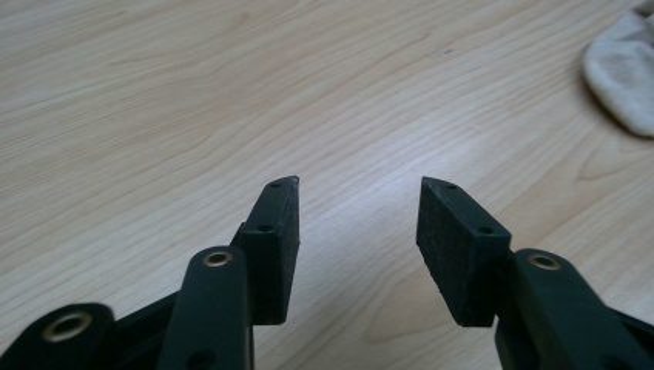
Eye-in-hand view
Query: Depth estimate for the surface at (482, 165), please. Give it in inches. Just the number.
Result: 6.6
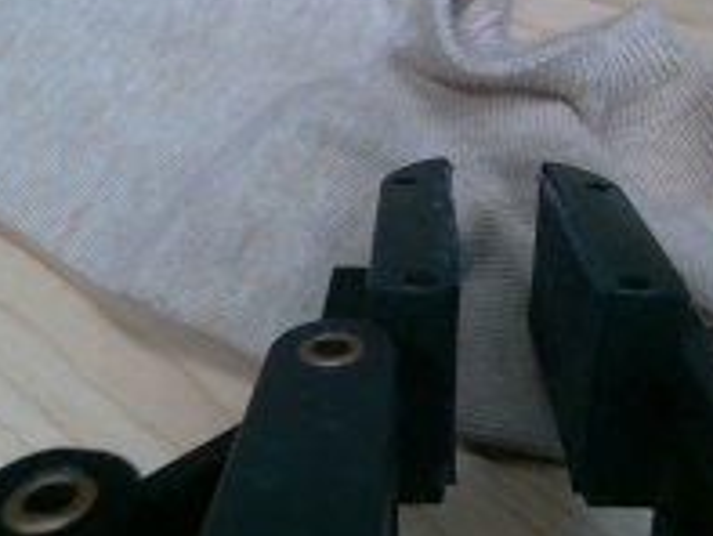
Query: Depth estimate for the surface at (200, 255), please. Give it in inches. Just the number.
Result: 3.9
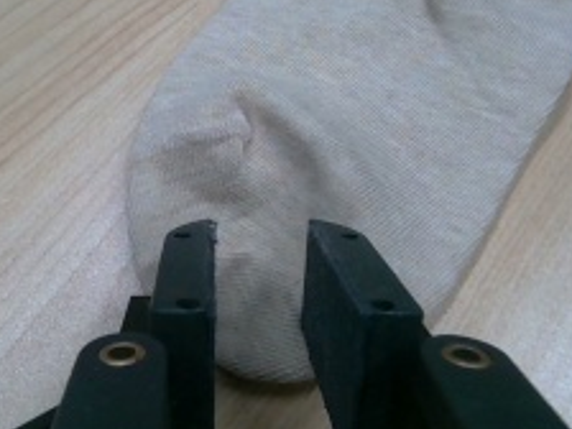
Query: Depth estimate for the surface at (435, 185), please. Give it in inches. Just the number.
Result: 4.5
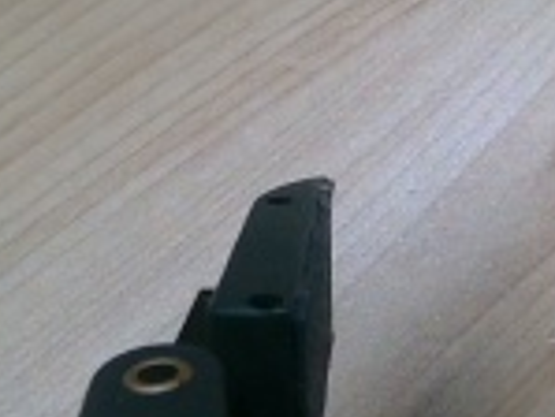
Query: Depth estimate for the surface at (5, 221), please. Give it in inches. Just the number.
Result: 6.1
